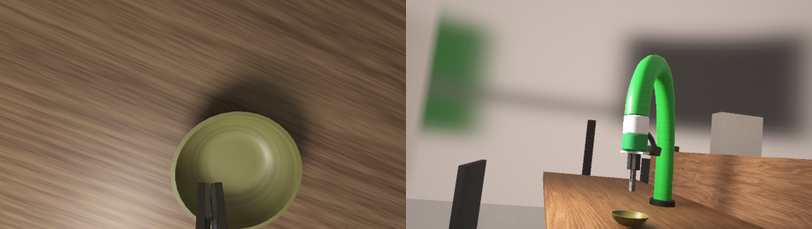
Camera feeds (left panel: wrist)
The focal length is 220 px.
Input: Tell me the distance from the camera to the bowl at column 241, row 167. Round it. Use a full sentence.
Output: In this image, the depth of the bowl at column 241, row 167 is roughly 0.18 metres.
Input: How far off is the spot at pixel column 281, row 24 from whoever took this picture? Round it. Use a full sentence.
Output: The camera sees the spot at pixel column 281, row 24 at a depth of 0.16 metres.
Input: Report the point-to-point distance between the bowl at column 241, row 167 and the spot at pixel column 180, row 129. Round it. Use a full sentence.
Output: The distance from the bowl at column 241, row 167 to the spot at pixel column 180, row 129 is 0.06 metres.
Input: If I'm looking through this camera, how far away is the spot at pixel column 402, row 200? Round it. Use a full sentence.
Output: The spot at pixel column 402, row 200 appears at a camera distance of 0.19 metres.
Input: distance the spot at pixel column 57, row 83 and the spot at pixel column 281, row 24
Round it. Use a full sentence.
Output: Taking depth into account, the spot at pixel column 57, row 83 and the spot at pixel column 281, row 24 are 0.17 metres apart.
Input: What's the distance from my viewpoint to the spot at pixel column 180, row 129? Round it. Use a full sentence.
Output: The z-distance from the camera to the spot at pixel column 180, row 129 is 0.18 metres.
